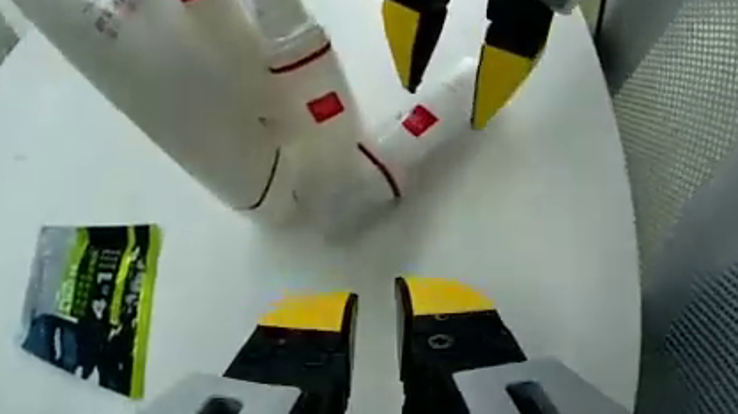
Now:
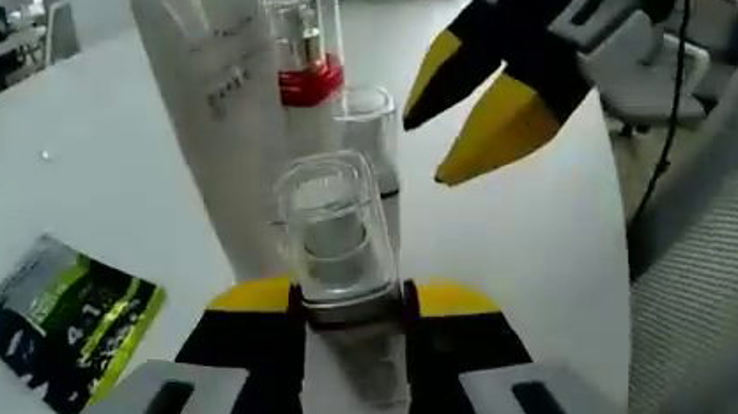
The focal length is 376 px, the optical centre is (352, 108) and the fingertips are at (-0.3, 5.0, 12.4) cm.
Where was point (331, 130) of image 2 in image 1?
[239, 8]
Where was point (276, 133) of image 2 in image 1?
[184, 32]
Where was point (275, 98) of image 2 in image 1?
out of view
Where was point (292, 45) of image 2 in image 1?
out of view
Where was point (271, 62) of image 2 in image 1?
out of view
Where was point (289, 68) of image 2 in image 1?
out of view
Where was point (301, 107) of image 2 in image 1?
out of view
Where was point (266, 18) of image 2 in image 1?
out of view
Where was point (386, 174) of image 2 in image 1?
[313, 32]
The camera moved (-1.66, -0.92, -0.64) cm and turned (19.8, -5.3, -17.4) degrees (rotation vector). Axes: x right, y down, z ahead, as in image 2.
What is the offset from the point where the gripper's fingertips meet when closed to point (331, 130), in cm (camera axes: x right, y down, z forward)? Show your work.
Match in image 1: (239, 8)
Lens distortion: too large to triangulate
Depth by eye: about 15.2 cm
Right of the camera = (x - centre x) * depth / focal length = (331 - 352) * 15.2 / 376 = -0.8 cm
Down from the camera = (y - centre y) * depth / focal length = (130 - 108) * 15.2 / 376 = 0.9 cm
Offset = (right, down, depth) - fingertips = (-0.8, 0.9, 15.2) - (-0.3, 5.0, 12.4) = (-0.5, -4.1, 2.8) cm
Would closing now pinch that exact spot? no
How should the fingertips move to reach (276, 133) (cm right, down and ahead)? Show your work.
Match in image 1: (184, 32)
Lens distortion: too large to triangulate
Depth by eye: about 14.3 cm
Right of the camera = (x - centre x) * depth / focal length = (276 - 352) * 14.3 / 376 = -2.9 cm
Down from the camera = (y - centre y) * depth / focal length = (133 - 108) * 14.3 / 376 = 1.0 cm
Offset = (right, down, depth) - fingertips = (-2.9, 1.0, 14.3) - (-0.3, 5.0, 12.4) = (-2.6, -4.0, 1.9) cm
Would closing now pinch that exact spot? no
